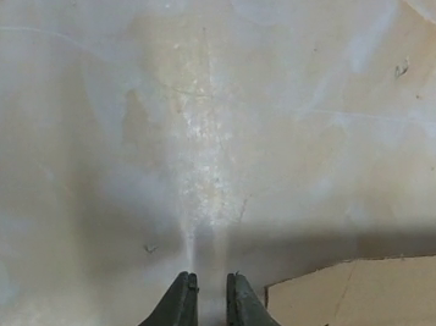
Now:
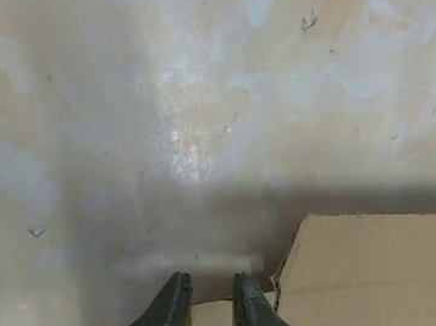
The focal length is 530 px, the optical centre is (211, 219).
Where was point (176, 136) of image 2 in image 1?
[278, 167]
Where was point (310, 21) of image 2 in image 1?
[402, 69]
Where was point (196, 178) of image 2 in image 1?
[290, 207]
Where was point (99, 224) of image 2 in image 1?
[204, 244]
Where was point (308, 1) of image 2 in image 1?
[402, 51]
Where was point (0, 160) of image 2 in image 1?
[129, 182]
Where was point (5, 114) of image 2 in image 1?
[138, 141]
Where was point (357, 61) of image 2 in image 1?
out of view
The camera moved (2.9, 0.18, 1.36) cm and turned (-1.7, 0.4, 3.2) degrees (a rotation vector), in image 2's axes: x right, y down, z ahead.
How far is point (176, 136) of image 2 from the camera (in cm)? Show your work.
Same point in image 1: (278, 167)
Lens distortion: small
With the camera's turn undone = (278, 167) rotated by (1.7, -0.4, -3.2) degrees = (271, 148)
Disparity in x = 271 - 176 = 95 px
Pixels from centre = 271 - 211 = 60 px
Depth = (focal length · move right - pixels from centre · move ahead) / disparity = (530 · 2.9 - 60 · 1.36) / 95 = (1537 - 81.6) / 95 = 1455.4 / 95 = 15.3 cm
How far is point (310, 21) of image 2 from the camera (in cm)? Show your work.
Same point in image 1: (402, 69)
Lens distortion: small
With the camera's turn undone = (402, 69) rotated by (1.7, -0.4, -3.2) degrees = (390, 42)
Disparity in x = 390 - 310 = 80 px
Pixels from centre = 390 - 211 = 179 px
Depth = (focal length · move right - pixels from centre · move ahead) / disparity = (530 · 2.9 - 179 · 1.36) / 80 = (1537 - 243.44) / 80 = 1293.56 / 80 = 16.2 cm
